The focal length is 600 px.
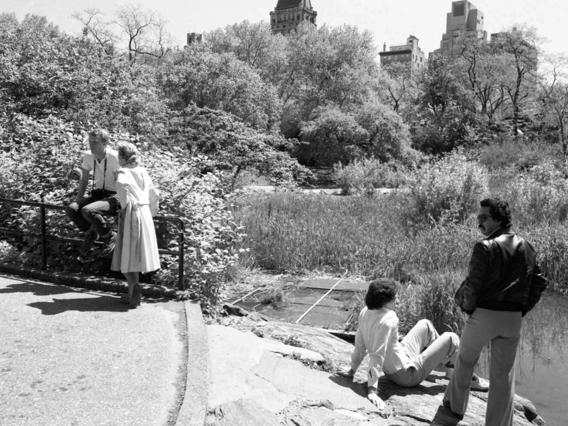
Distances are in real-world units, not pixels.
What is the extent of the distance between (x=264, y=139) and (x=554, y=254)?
11.2 metres

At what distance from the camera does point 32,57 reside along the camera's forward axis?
1663 centimetres

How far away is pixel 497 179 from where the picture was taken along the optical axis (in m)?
24.2

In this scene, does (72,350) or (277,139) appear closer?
(72,350)

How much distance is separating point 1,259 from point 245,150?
11.4 m

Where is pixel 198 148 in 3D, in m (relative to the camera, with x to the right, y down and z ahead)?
(-2.67, -2.02, 18.66)

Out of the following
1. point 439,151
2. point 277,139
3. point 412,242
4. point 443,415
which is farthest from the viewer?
point 439,151

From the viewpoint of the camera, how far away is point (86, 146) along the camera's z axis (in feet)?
27.3

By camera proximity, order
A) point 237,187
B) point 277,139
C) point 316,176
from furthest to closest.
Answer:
1. point 316,176
2. point 277,139
3. point 237,187

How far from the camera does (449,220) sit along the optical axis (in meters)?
13.8

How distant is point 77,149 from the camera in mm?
8311

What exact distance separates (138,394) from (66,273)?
3.49 metres

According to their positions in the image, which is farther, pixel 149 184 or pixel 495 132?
pixel 495 132

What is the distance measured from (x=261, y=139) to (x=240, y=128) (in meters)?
0.93

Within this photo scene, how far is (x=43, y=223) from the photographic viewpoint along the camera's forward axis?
282 inches

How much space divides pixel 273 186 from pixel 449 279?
12697mm

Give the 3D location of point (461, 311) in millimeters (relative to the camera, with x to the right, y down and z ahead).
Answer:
(2303, 1285, 7798)

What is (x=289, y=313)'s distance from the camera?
839cm

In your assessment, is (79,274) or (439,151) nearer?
(79,274)

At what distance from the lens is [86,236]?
22.2 ft

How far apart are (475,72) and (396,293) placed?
48486 millimetres

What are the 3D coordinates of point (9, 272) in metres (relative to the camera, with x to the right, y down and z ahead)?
(-3.45, 0.74, 7.47)

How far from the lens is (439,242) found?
11213mm
